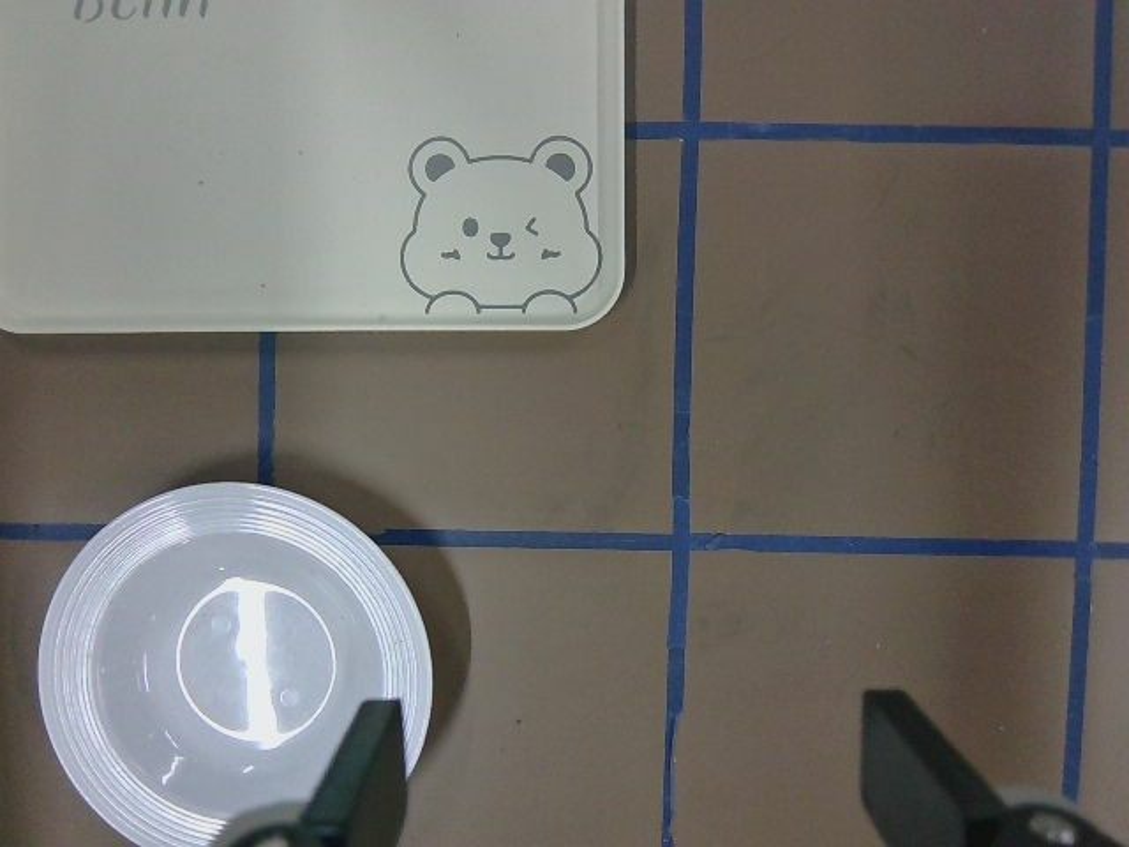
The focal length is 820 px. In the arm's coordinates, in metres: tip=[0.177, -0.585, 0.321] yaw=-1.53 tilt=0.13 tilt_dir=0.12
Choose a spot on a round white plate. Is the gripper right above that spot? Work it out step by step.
Round white plate: pixel (221, 630)
Going straight down, the gripper lands at: (597, 532)
Error right in the picture ≈ -0.221 m
Error up in the picture ≈ -0.053 m
Picture right, in the arm's axes = (cos(yaw), sin(yaw)) = (cos(-1.53), sin(-1.53)) = (0.041, -0.999)
Picture up, in the arm's axes = (-sin(yaw), cos(yaw)) = (0.999, 0.041)
Move = error right × picture right + error up × picture up = -0.221 × (0.041, -0.999) + (-0.053) × (0.999, 0.041) = (-0.062, 0.219) m
Target = tip + move = (0.177, -0.585) + (-0.062, 0.219) = (0.115, -0.366) m
Length of the move = √((-0.062)² + 0.219²) = 0.228 m
Lined up (within 0.02 m)? 0.228 ≥ 0.02, so no
